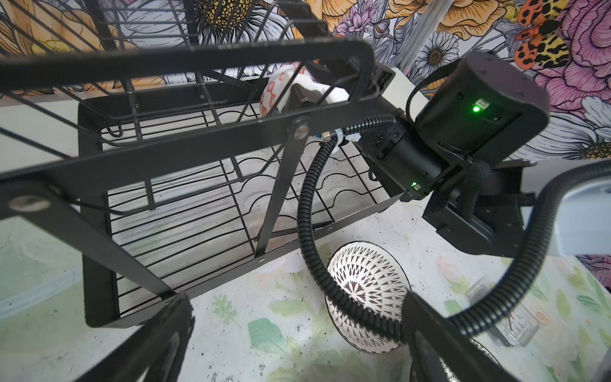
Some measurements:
Q: which one is more distant the point at column 221, row 288 or the point at column 408, row 293
A: the point at column 221, row 288
B: the point at column 408, row 293
A: A
Q: Tell me how far into the scene the point at column 100, row 33 sits, measured from the camera.
A: 5.6 cm
B: 51.1 cm
C: 24.5 cm
D: 11.7 cm
A: C
Q: Report the depth difference of the point at column 175, row 94 with respect to the point at column 211, row 258.
A: 5.5 cm
B: 11.6 cm
A: A
Q: Work out how far the point at column 310, row 324 is from the camera's viewpoint.
A: 294.2 cm
B: 27.7 cm
C: 133.9 cm
D: 60.9 cm
A: B
Q: I'm checking: the point at column 248, row 369 further than 10 cm from the camera?
A: No
B: Yes
A: B
Q: Can you estimate how far the point at column 211, row 258 is from the point at column 408, row 293?
A: 13.1 cm
B: 99.7 cm
C: 50.7 cm
D: 25.7 cm
A: D
Q: Distance of the point at column 248, row 369 relative to the point at column 100, row 33?
A: 58.0 cm
B: 39.5 cm
A: B
